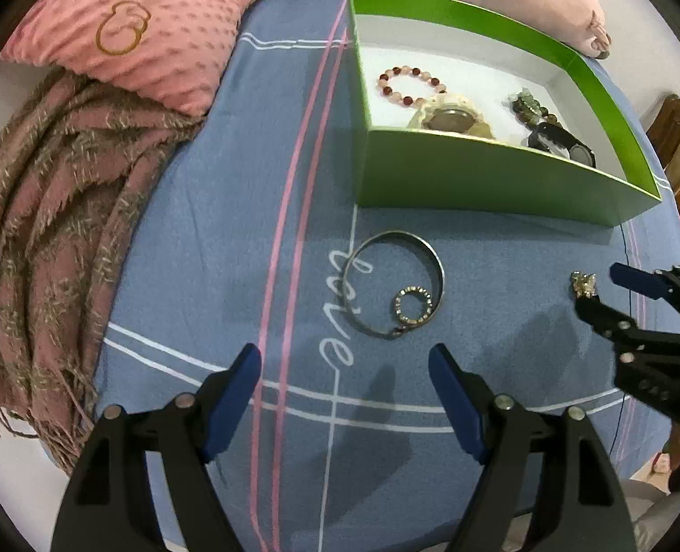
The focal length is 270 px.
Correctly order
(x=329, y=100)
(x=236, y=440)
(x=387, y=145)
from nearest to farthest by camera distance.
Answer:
1. (x=387, y=145)
2. (x=236, y=440)
3. (x=329, y=100)

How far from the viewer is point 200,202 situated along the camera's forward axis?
0.162 m

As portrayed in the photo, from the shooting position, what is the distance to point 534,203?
144mm

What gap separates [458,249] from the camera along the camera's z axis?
0.157 m

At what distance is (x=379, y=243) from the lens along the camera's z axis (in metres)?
0.157

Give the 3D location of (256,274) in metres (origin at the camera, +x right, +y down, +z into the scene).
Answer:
(-0.048, -0.001, 0.153)

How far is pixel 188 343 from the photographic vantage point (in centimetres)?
14.4

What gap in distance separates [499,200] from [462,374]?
0.379 feet

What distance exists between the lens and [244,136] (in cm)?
17.4

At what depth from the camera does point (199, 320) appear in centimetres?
14.7

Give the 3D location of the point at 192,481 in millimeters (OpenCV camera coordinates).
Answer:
(-34, 47, 43)

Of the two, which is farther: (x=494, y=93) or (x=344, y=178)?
(x=494, y=93)

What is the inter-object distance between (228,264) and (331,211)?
0.070 m

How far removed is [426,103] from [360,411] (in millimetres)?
186

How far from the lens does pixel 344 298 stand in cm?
15.0

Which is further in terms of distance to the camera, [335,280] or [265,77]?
[265,77]

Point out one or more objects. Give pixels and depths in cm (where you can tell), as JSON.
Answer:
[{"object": "silver bangle", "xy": [398, 285]}, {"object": "fringed brown-pink scarf", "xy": [54, 223]}, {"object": "pink pillow", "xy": [134, 40]}, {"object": "pale watch", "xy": [450, 116], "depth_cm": 14.5}, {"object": "gold flower ring", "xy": [584, 284]}, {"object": "red-and-pink bead bracelet", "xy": [410, 82]}]

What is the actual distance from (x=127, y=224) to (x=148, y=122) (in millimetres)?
79
